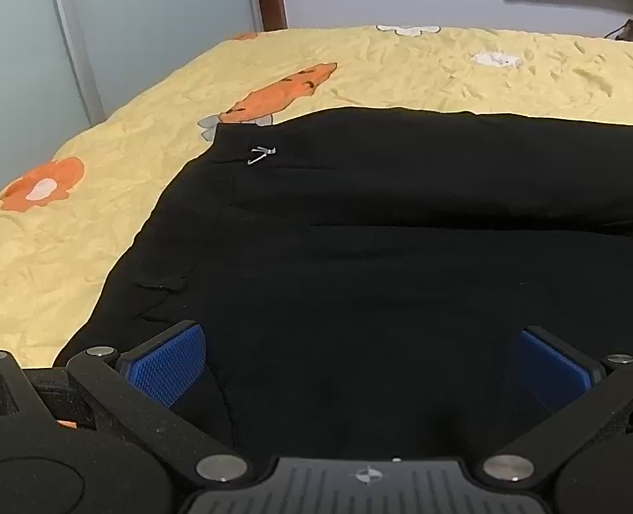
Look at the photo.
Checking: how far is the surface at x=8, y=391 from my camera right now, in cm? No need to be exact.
about 8 cm
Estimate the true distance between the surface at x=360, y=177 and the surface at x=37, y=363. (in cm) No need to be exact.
about 27 cm
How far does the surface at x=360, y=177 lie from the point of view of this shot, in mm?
about 366 mm
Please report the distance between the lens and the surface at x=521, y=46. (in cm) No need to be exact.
about 62 cm
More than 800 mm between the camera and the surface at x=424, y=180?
no
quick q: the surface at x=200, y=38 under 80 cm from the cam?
no
